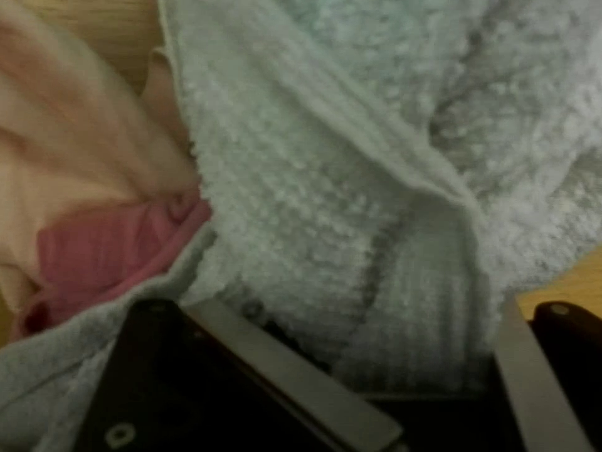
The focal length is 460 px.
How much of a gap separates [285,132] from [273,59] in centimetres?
1.6

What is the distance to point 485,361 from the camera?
107 mm

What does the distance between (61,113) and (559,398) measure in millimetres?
151

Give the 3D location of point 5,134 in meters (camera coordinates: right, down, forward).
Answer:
(-0.093, -0.029, 0.140)

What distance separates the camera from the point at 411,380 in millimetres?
110

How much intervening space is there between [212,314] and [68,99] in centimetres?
8.4

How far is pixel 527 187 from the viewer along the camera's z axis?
109 millimetres

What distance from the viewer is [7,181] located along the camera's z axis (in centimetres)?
14.2

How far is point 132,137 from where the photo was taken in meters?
0.147

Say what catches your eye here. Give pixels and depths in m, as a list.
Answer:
- crumpled gray cloth [319,208]: 0.104 m
- smooth deep-pink cloth [115,247]: 0.143 m

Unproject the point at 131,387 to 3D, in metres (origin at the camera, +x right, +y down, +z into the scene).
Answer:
(-0.034, 0.032, 0.090)

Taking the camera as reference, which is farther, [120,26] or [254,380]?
[120,26]

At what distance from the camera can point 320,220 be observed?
10.4 cm

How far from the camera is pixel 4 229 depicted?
0.472 feet

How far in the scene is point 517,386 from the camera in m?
0.093

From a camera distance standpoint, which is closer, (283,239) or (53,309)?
(283,239)

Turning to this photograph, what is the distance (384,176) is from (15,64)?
12.0 centimetres
